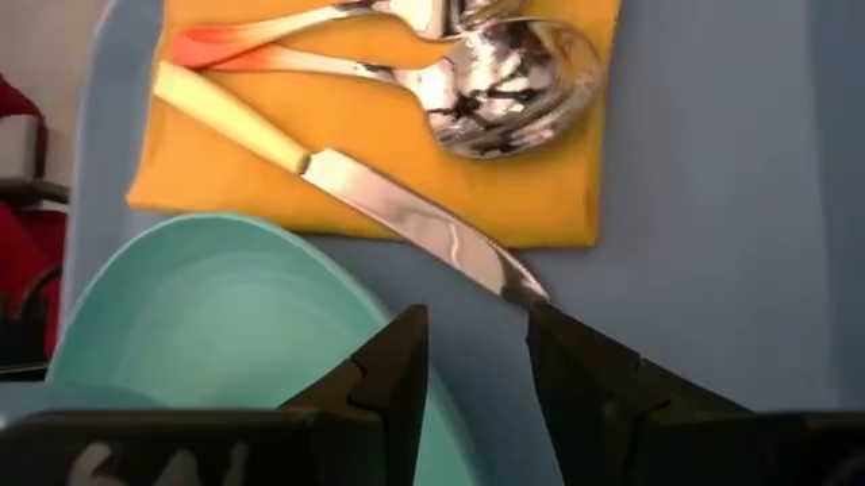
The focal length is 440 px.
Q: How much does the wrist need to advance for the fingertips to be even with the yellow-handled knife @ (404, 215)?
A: Looks like 4.5 centimeters.
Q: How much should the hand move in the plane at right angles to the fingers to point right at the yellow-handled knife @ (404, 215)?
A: It needs 2.0 centimeters to the left and 1.4 centimeters up.
